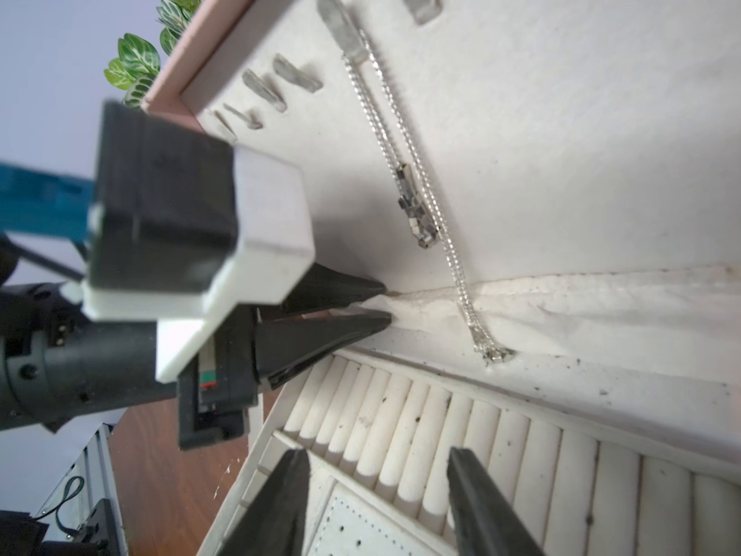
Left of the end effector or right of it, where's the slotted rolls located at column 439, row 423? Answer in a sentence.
The side of the gripper that the slotted rolls located at column 439, row 423 is on is the right.

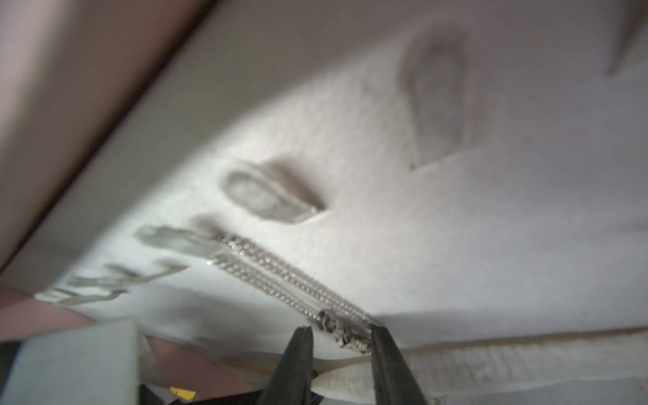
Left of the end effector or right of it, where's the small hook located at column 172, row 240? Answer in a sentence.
The side of the gripper that the small hook located at column 172, row 240 is on is the left.

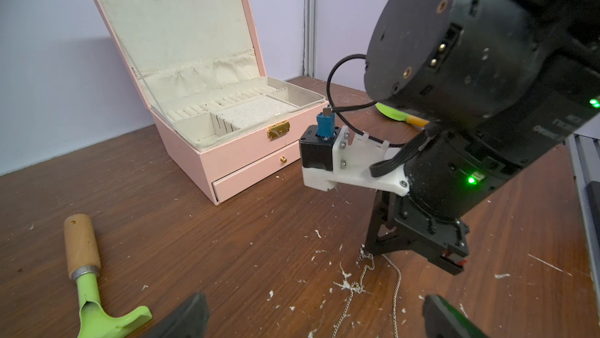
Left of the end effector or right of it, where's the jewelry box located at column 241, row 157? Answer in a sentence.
The side of the gripper that the jewelry box located at column 241, row 157 is on is the left.

